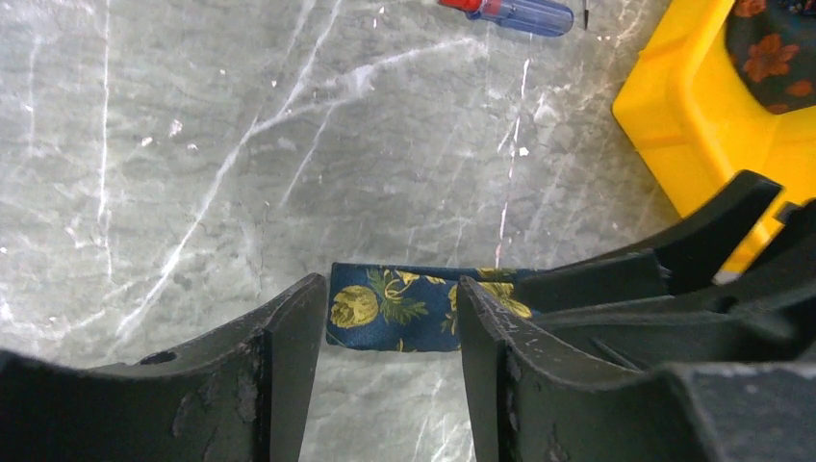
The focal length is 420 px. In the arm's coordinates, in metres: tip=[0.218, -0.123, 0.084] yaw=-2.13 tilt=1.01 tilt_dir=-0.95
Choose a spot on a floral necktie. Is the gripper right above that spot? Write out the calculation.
Floral necktie: pixel (392, 302)
Going straight down, the gripper lands at: (342, 272)
Offset right in the image ≈ 0.019 m
Offset up in the image ≈ -0.014 m
Image right, in the arm's axes = (cos(yaw), sin(yaw)) = (cos(-2.13), sin(-2.13)) = (-0.531, -0.848)
Image up, in the arm's axes = (-sin(yaw), cos(yaw)) = (0.848, -0.531)
Move = offset right × image right + offset up × image up = 0.019 × (-0.531, -0.848) + (-0.014) × (0.848, -0.531) = (-0.022, -0.009) m
New position = tip + move = (0.218, -0.123) + (-0.022, -0.009) = (0.196, -0.132) m
Distance to move = √((-0.022)² + (-0.009)²) = 0.024 m
Lined up (within 0.02 m)? 0.024 ≥ 0.02, so no
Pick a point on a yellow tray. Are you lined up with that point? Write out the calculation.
Yellow tray: pixel (703, 134)
Going straight down, the gripper lands at: (342, 272)
Offset right in the image ≈ 0.238 m
Offset up in the image ≈ 0.087 m
Image right, in the arm's axes = (cos(yaw), sin(yaw)) = (cos(-2.13), sin(-2.13)) = (-0.531, -0.848)
Image up, in the arm's axes = (-sin(yaw), cos(yaw)) = (0.848, -0.531)
Move = offset right × image right + offset up × image up = 0.238 × (-0.531, -0.848) + 0.087 × (0.848, -0.531) = (-0.053, -0.248) m
New position = tip + move = (0.218, -0.123) + (-0.053, -0.248) = (0.165, -0.371) m
Distance to move = √((-0.053)² + (-0.248)²) = 0.254 m
Lined up (within 0.02 m)? 0.254 ≥ 0.02, so no
